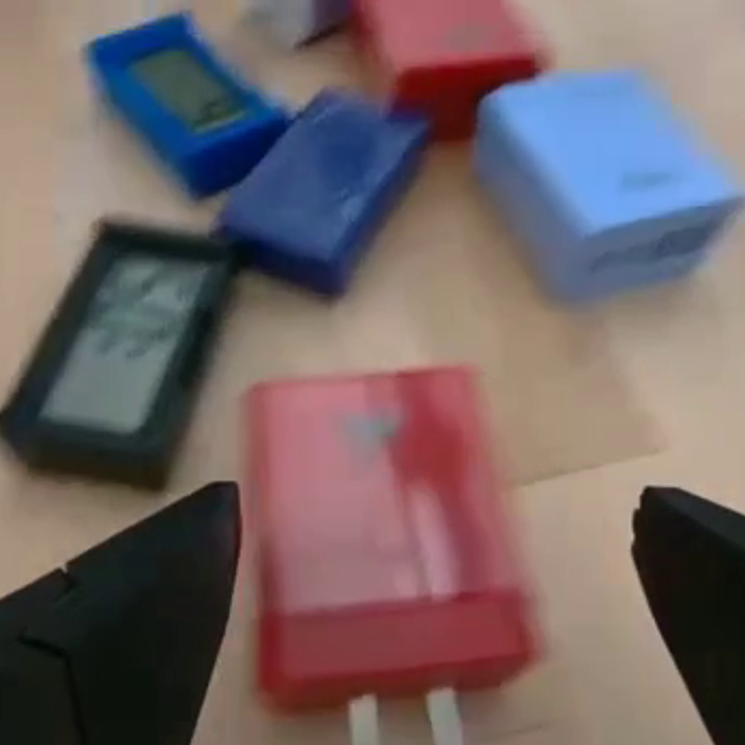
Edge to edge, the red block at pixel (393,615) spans 4.4 centimeters.
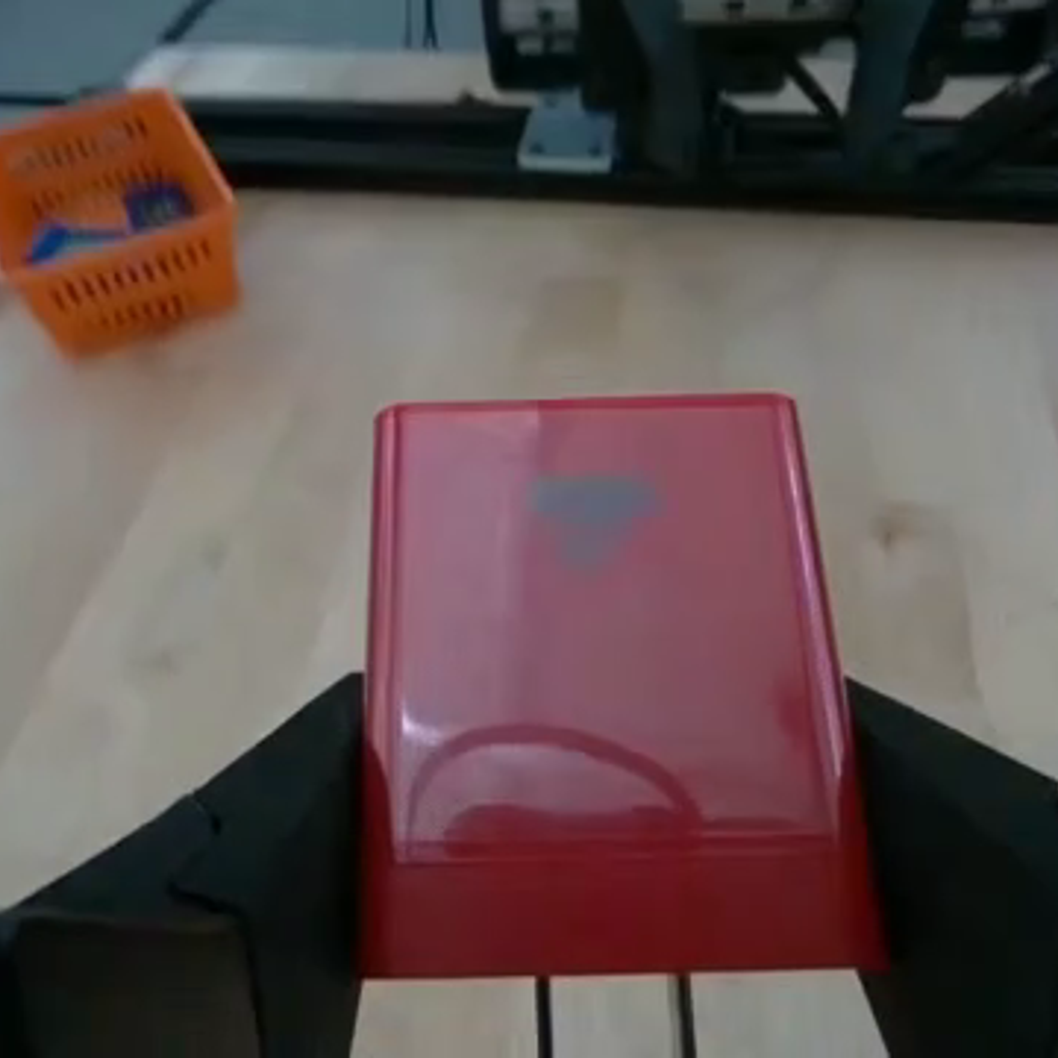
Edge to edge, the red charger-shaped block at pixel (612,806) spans 4.3 centimeters.
